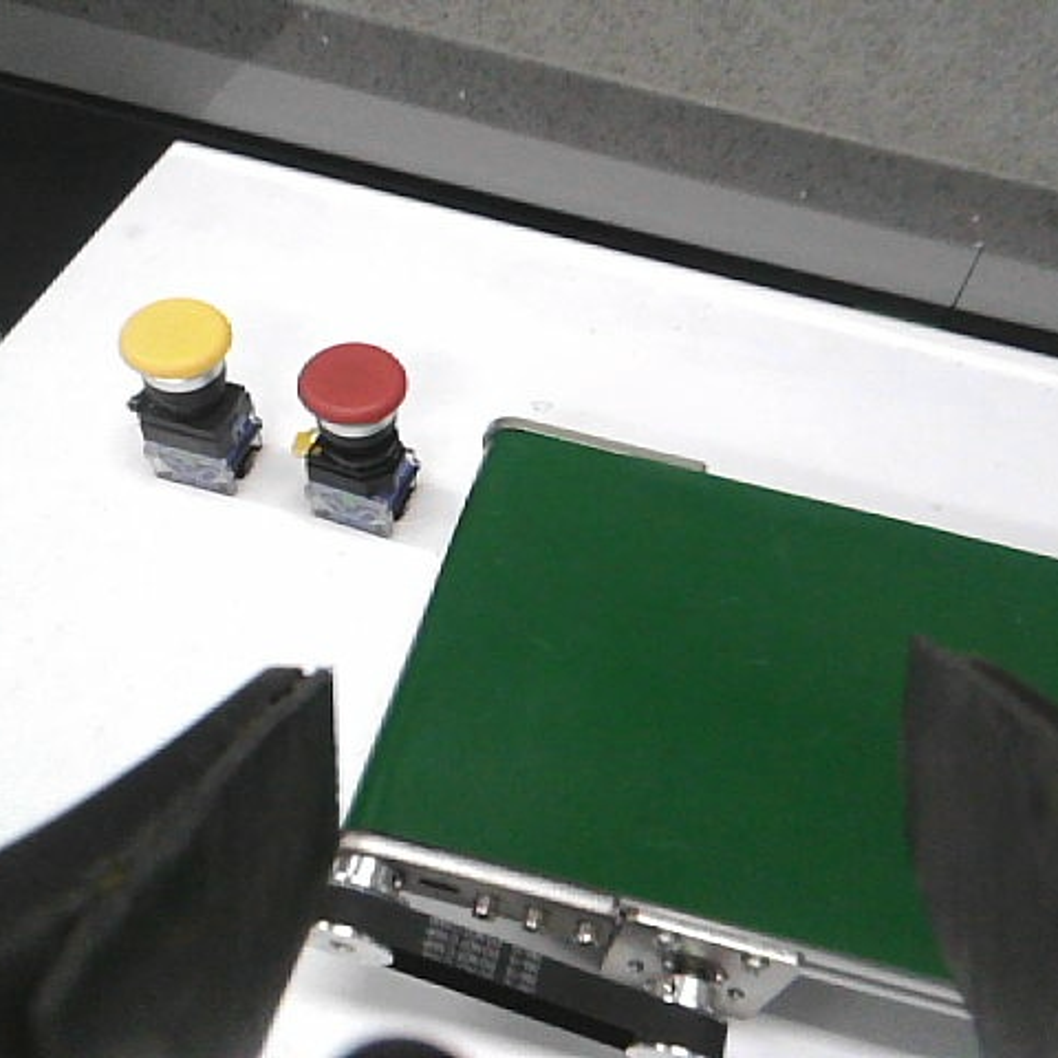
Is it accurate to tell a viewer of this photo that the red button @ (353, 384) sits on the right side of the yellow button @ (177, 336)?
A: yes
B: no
A
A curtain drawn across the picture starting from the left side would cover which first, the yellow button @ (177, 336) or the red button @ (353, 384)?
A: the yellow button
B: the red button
A
